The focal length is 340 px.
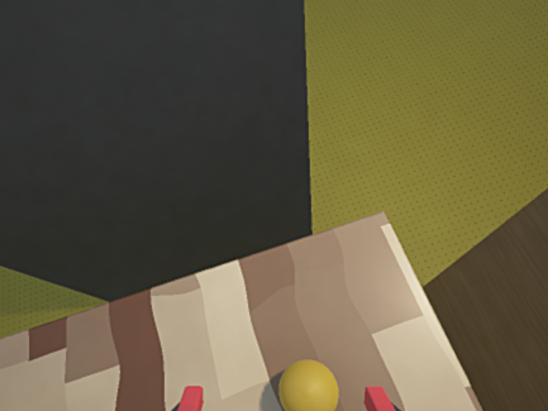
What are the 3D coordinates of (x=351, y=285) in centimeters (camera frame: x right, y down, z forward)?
(6.6, 7.0, 28.6)

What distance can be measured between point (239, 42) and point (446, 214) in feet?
2.782

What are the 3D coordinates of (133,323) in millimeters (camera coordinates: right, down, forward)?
(-128, 108, 292)

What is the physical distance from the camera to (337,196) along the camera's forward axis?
1.089 meters

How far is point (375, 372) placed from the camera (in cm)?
25.3

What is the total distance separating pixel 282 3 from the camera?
389mm

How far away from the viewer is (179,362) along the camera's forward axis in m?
0.272

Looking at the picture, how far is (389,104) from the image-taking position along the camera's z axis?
4.025 ft

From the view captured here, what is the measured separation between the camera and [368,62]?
1324mm

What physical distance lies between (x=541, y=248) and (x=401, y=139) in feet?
2.386

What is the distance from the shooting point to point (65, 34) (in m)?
0.341

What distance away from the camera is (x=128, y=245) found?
2.388ft

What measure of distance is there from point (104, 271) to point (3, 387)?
54.5cm

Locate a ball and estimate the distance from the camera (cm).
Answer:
(308, 391), 21.5 cm
